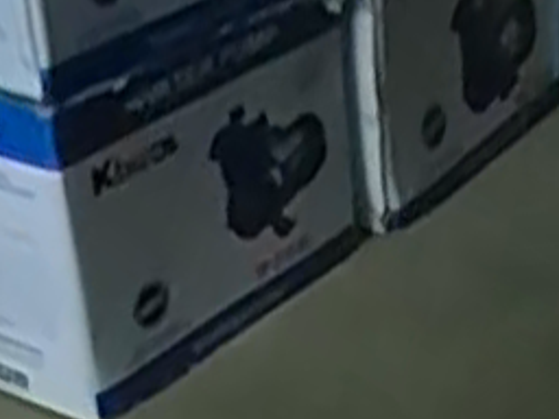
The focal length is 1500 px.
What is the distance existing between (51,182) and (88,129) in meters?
0.046

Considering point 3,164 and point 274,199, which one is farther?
point 274,199

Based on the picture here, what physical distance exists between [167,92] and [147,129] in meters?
0.038

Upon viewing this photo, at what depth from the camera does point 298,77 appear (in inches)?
51.19

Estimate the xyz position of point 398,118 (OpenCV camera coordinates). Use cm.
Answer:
(11.1, -8.5, 140.7)

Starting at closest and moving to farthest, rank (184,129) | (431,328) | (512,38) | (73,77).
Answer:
(73,77), (184,129), (431,328), (512,38)

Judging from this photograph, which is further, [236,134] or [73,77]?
[236,134]

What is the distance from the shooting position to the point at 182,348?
1251 millimetres

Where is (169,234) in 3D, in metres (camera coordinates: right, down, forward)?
(-0.085, 0.020, 1.195)

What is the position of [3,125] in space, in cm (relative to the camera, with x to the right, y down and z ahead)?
(-19.3, -5.9, 109.9)

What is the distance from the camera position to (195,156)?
3.950 ft

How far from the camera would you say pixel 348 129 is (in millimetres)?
1381

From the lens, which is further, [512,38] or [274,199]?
[512,38]

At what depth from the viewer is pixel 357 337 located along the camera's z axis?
1397 millimetres

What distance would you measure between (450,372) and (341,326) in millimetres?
122

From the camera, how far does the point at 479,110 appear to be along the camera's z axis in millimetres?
1534

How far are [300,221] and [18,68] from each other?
321 millimetres

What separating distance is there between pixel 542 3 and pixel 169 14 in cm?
72.8

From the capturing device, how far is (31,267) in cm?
115.2

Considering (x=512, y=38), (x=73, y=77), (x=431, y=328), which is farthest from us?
(x=512, y=38)

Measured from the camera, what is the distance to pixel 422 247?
54.86 inches

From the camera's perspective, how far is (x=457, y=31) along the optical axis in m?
1.483

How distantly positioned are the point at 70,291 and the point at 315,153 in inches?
11.28
